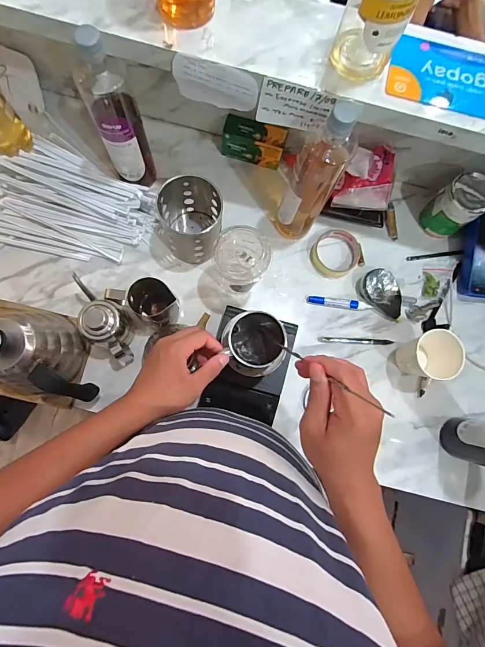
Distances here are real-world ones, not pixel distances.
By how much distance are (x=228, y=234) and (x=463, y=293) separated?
1.481 feet

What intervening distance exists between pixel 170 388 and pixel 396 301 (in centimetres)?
44.5

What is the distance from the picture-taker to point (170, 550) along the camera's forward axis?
21.4 cm

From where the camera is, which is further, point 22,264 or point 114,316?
point 22,264

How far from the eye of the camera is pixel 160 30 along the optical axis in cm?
43.0

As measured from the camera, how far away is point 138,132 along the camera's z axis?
0.536 metres

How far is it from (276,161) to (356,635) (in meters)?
0.668

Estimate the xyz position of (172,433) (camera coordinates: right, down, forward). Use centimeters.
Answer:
(-7.2, 11.3, 35.4)

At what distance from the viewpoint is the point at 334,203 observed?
0.640 meters

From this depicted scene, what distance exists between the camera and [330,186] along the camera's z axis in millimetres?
521

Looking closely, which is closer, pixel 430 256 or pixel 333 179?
pixel 333 179

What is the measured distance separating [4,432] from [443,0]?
179.1cm

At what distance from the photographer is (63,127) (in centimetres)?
67.8

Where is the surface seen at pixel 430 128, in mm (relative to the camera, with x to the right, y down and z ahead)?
(236, -244, 449)

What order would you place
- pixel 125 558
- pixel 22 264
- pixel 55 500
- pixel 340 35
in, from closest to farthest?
pixel 125 558
pixel 55 500
pixel 340 35
pixel 22 264

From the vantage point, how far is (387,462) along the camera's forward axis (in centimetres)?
60.4

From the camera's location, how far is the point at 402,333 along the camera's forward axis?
63.9 cm

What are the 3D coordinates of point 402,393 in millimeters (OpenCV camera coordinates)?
(282, 124, 622)

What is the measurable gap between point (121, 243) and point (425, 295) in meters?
0.569

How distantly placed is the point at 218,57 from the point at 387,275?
0.419 m

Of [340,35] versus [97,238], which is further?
[97,238]

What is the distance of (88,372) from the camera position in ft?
1.961

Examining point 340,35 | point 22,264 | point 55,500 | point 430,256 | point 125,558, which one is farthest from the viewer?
point 430,256
